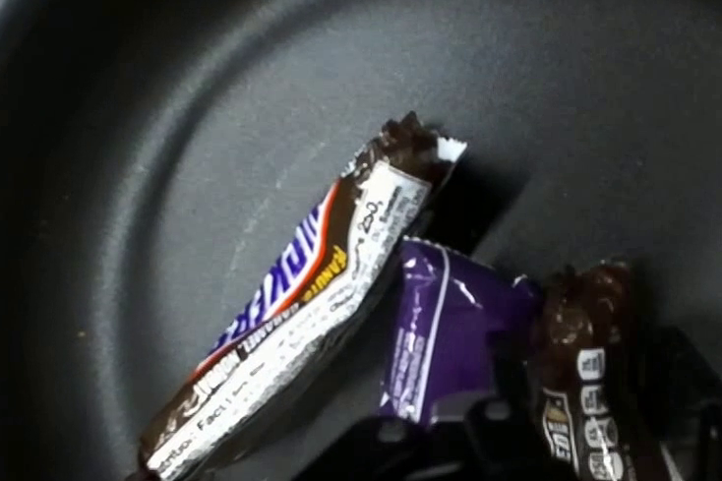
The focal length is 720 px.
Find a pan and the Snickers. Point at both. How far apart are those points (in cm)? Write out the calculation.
Pan: at (606, 100), depth ≈ 19.6 cm
Snickers: at (302, 317), depth ≈ 19.0 cm
Difference in the image plane ≈ 10.0 cm
Depth difference = 19.6 - 19.0 = 0.6 cm
Straight-line distance = √(difference in the image plane² + depth difference²) = √(10.0² + 0.6²) = 10.0 cm
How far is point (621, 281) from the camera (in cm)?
17.4
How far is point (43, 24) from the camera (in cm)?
18.6
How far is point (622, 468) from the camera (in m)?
0.164
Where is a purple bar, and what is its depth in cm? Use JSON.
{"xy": [449, 326], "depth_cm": 17.3}
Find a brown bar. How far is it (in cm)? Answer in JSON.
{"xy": [596, 376], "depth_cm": 16.7}
